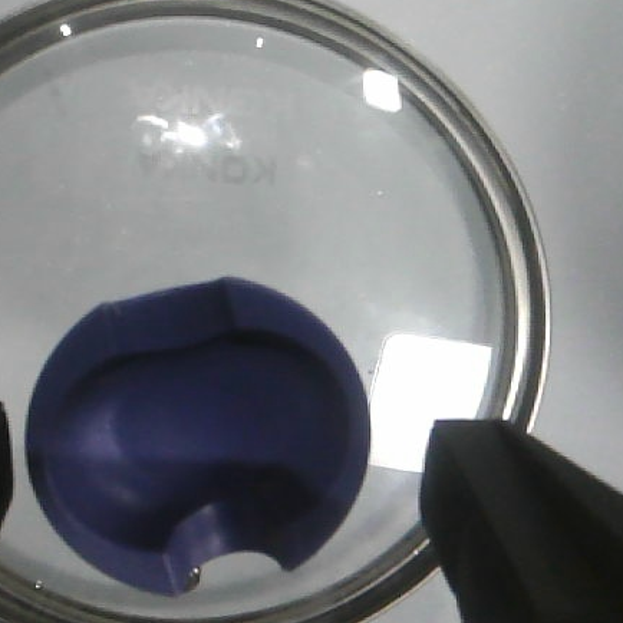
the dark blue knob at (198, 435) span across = 5.9 centimeters
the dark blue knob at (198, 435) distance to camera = 12.2 centimeters
